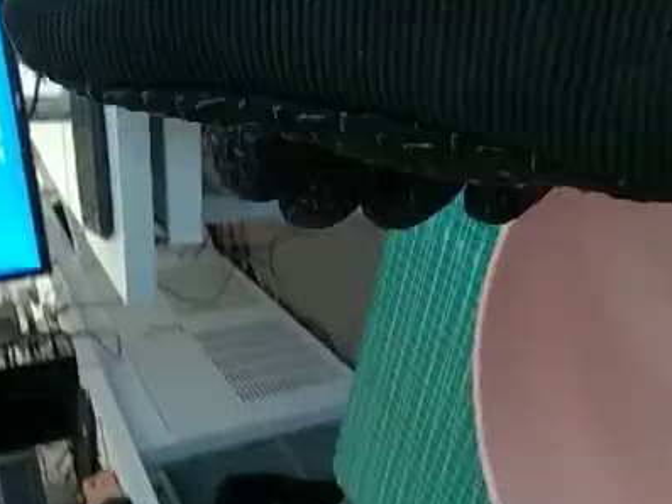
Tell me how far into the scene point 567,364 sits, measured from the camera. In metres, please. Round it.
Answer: 0.19m from the camera.
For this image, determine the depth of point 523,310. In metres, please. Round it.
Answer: I'd estimate 0.19m.
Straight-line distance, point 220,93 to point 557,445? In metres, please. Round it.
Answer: Estimated: 0.16m.
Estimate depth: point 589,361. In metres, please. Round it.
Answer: It's roughly 0.19m from the lens.
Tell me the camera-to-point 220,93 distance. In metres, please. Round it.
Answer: Its depth is about 0.08m.
